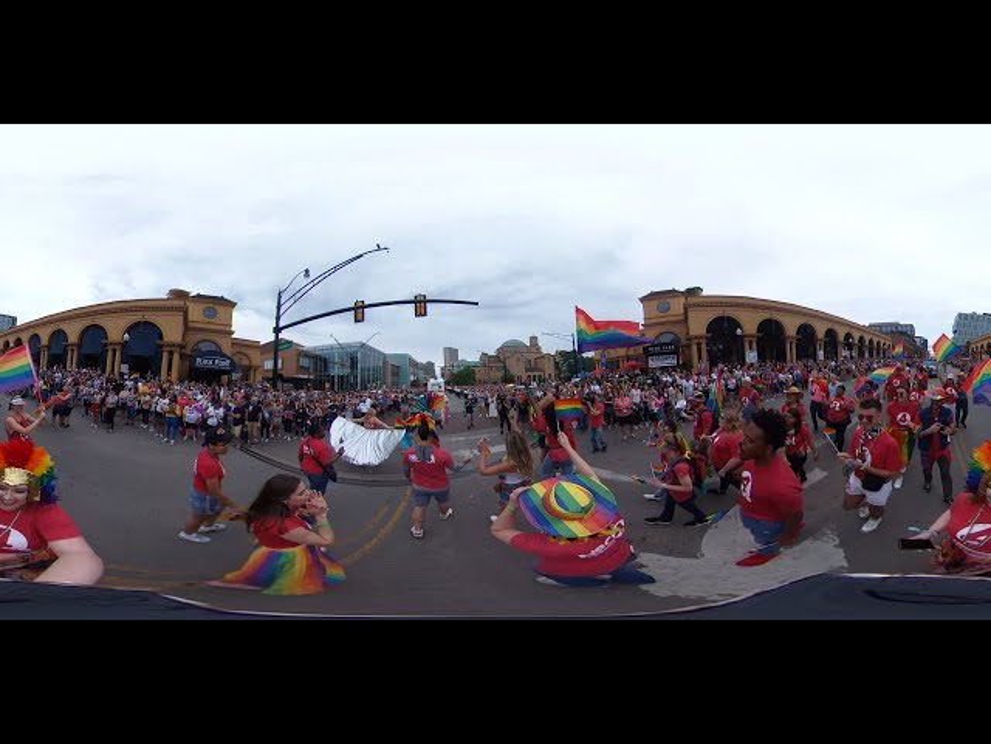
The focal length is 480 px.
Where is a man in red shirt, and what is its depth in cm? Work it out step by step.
Position in the image: (768, 489)
Edges: (764, 411), (771, 560)
Size in pixels = sqrt((771 - 764)^2 + (560 - 411)^2) = 149 px
Actual size ≈ 154.1 cm
Distance = focal length * actual size / size in pixels = 480 * 154.1 / 149 = 496.4 cm
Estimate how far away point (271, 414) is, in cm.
611.2
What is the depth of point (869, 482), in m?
5.483
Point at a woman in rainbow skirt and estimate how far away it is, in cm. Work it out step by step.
Position in the image: (287, 541)
Edges: (282, 592), (293, 476)
Size in pixels = sqrt((293 - 282)^2 + (592 - 476)^2) = 117 px
Actual size ≈ 113.2 cm
Distance = focal length * actual size / size in pixels = 480 * 113.2 / 117 = 464.4 cm
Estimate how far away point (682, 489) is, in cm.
534.8
